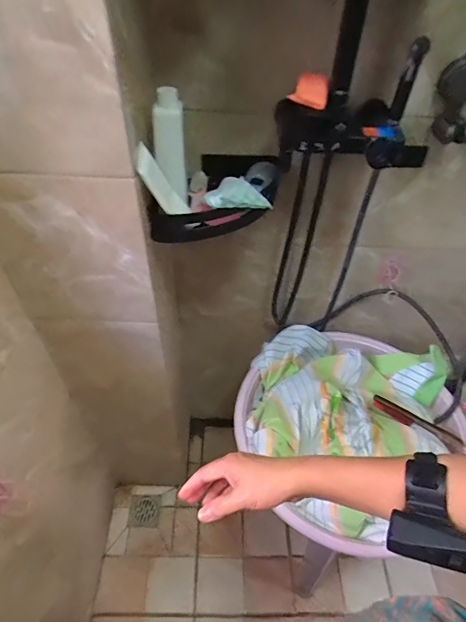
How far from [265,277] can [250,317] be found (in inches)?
6.64

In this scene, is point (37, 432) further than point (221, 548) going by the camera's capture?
No

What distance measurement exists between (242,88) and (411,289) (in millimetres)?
687

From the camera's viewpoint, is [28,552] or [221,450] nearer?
[28,552]

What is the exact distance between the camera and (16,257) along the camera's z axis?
645 millimetres

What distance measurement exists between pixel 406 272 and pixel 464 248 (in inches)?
5.41

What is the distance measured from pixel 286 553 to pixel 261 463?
1.01 metres

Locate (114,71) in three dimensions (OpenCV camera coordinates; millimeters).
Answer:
(-135, -272, 445)

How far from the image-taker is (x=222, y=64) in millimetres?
667

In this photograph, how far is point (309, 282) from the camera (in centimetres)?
104.7

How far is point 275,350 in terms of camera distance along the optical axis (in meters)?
1.03

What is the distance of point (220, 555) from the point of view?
127.0 centimetres

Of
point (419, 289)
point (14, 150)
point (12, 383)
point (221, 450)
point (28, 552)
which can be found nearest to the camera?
point (14, 150)

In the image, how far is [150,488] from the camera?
139.2 centimetres

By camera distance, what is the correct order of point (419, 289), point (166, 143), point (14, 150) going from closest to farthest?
1. point (14, 150)
2. point (166, 143)
3. point (419, 289)

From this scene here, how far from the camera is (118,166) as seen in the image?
20.74 inches

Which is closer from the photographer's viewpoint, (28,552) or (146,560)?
(28,552)

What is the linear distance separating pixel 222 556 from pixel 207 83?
1.33 meters

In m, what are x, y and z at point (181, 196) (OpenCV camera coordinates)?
(-0.085, -0.189, 0.646)

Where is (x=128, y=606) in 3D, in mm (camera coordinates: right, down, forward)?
(-316, 892, 1180)

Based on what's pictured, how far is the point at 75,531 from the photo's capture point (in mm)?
1085

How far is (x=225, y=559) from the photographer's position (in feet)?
4.15

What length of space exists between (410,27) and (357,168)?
25.5cm
